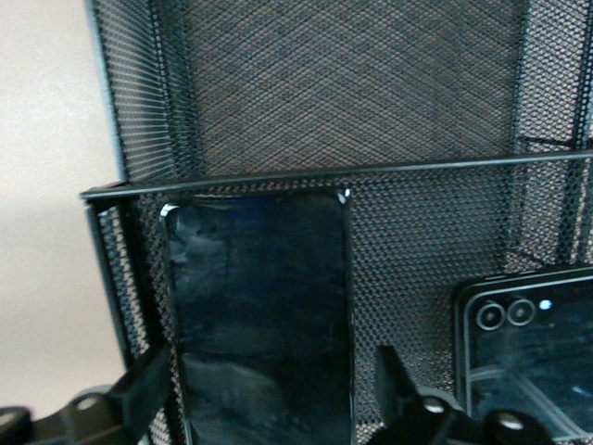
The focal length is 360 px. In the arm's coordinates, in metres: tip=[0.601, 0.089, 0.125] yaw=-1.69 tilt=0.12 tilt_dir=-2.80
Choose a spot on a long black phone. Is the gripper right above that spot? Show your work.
Long black phone: at (259, 306)
Where the gripper would land: (275, 354)
Error right in the picture ≈ -0.004 m
Error up in the picture ≈ 0.036 m
Picture right, in the arm's axes = (cos(yaw), sin(yaw)) = (cos(-1.69), sin(-1.69)) = (-0.119, -0.993)
Picture up, in the arm's axes = (-sin(yaw), cos(yaw)) = (0.993, -0.119)
Move = error right · picture right + error up · picture up = -0.004 · (-0.119, -0.993) + 0.036 · (0.993, -0.119) = (0.036, 0.000) m
Goal = tip + move = (0.601, 0.089) + (0.036, 0.000) = (0.637, 0.089) m
Distance to move = √(0.036² + 0.000²) = 0.036 m
Lined up (within 0.02 m)? 0.036 ≥ 0.02, so no
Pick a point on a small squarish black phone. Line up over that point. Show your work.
Small squarish black phone: at (528, 357)
Where the gripper would land: (275, 354)
Error right in the picture ≈ 0.124 m
Error up in the picture ≈ -0.009 m
Picture right, in the arm's axes = (cos(yaw), sin(yaw)) = (cos(-1.69), sin(-1.69)) = (-0.119, -0.993)
Picture up, in the arm's axes = (-sin(yaw), cos(yaw)) = (0.993, -0.119)
Move = error right · picture right + error up · picture up = 0.124 · (-0.119, -0.993) + (-0.009) · (0.993, -0.119) = (-0.024, -0.122) m
Goal = tip + move = (0.601, 0.089) + (-0.024, -0.122) = (0.577, -0.033) m
Distance to move = √((-0.024)² + (-0.122)²) = 0.124 m
Lined up before the move (within 0.02 m)? 0.124 ≥ 0.02, so no
